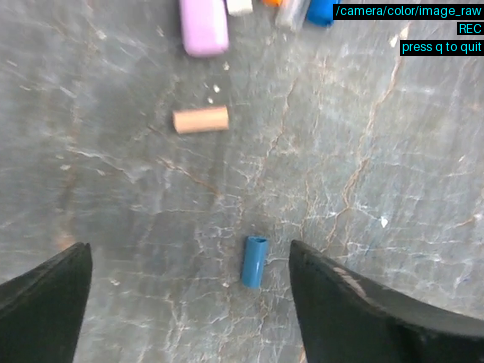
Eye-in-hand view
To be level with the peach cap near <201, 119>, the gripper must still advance 4 inches.
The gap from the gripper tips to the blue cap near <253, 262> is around 3 inches.
